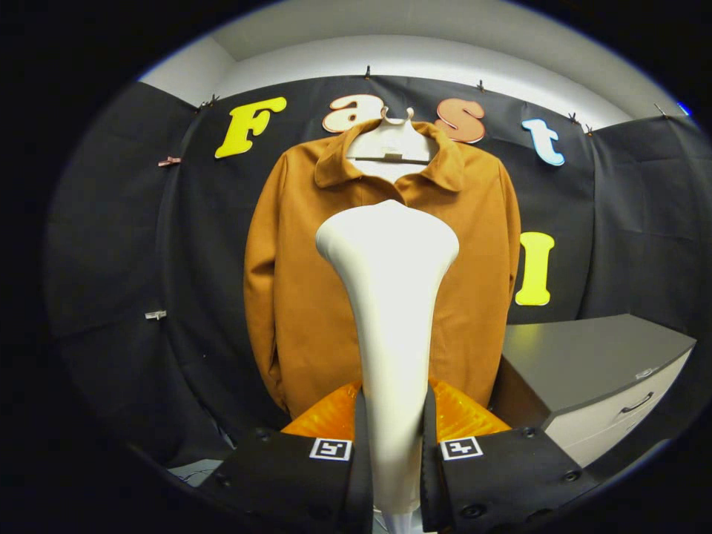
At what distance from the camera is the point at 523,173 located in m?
0.68

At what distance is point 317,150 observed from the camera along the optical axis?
0.35 meters

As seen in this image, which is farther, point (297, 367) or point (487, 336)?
point (297, 367)

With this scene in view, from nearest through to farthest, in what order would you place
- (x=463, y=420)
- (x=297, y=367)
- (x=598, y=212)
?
(x=463, y=420), (x=297, y=367), (x=598, y=212)

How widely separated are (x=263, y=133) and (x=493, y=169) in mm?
808

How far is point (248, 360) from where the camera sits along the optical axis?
80.0 cm

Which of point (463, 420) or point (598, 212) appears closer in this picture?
point (463, 420)

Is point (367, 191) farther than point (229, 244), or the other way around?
point (229, 244)

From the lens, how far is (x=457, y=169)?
31.9cm

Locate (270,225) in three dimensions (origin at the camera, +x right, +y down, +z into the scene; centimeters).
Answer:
(-13.2, -7.1, 35.1)

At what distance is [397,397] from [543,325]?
0.47 metres

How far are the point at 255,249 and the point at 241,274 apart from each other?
18.92 inches

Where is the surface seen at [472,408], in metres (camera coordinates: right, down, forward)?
(0.051, 0.076, 0.085)

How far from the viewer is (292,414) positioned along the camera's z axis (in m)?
0.34

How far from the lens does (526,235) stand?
0.70 m

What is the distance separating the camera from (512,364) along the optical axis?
10.54 inches

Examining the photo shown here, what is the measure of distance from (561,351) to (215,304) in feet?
3.27

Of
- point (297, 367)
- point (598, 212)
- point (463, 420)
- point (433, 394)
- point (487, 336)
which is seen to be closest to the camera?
point (463, 420)

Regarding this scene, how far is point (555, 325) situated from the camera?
1.232 ft

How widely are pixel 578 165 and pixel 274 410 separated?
1826mm

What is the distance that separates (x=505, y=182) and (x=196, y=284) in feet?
3.27

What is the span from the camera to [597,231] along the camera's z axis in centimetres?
64.4

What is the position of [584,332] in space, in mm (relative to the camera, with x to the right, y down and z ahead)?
(452, 151, 310)
